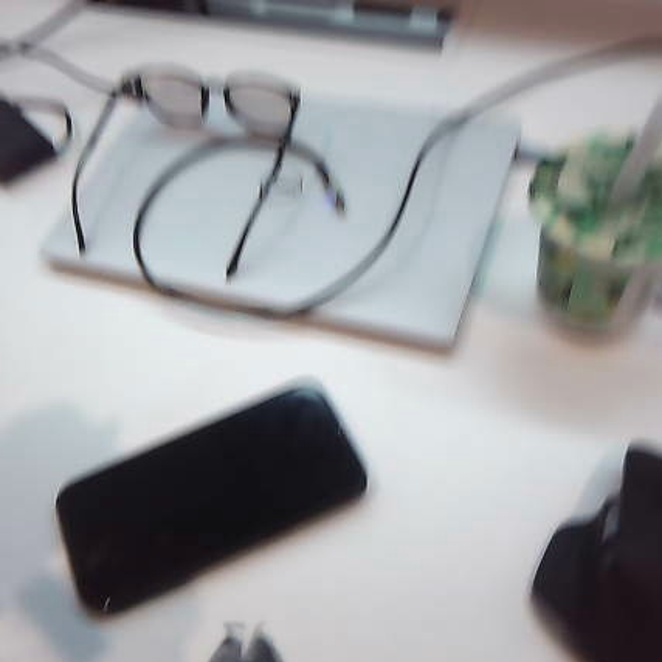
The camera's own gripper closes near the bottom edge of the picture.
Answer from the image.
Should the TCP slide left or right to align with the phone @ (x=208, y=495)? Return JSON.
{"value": "left"}

